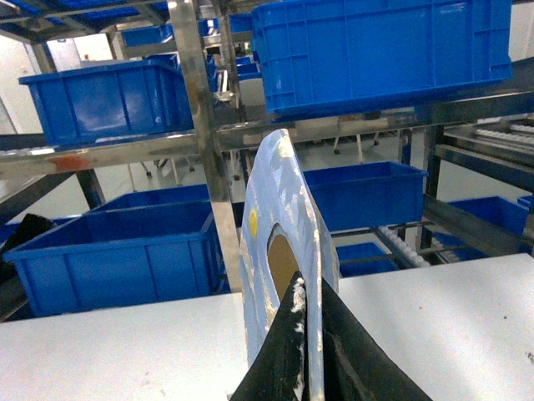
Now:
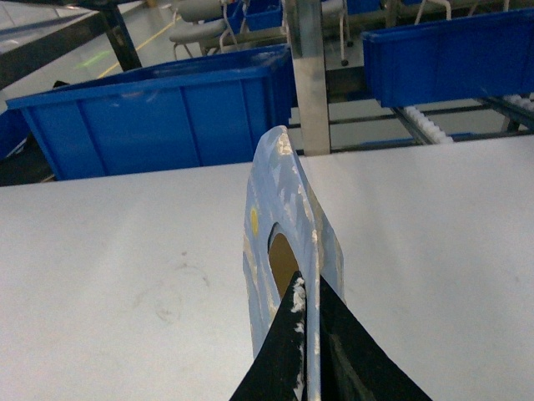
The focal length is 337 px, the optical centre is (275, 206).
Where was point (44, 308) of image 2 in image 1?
out of view
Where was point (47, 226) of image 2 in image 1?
[36, 358]
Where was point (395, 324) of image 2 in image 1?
out of view
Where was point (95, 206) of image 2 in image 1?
[75, 338]
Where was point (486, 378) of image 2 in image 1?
out of view
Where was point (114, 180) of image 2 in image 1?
[90, 314]
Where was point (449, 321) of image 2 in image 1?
out of view
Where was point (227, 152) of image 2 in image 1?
[176, 287]
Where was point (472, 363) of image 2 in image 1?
out of view
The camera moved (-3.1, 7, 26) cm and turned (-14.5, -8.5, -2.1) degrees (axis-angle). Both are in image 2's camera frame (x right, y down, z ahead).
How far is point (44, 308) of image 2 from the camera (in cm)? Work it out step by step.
Match in image 1: out of view, so can't triangulate
Depth ≈ 35.5 cm
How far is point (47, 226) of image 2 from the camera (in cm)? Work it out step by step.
Match in image 1: (36, 358)
Lens distortion: small
With the camera's turn undone = (36, 358) rotated by (14.5, 8.5, 2.1) degrees = (114, 249)
Disparity in x = 114 − 47 = 67 px
Pixels from centre = 114 − 275 = -161 px
Depth = (focal length × move right − pixels from centre × move ahead) / disparity = (337 × (-3.1) − (-161) × 26) / 67 = (-1044.7 − (-4186)) / 67 = 3141.3 / 67 = 46.9 cm
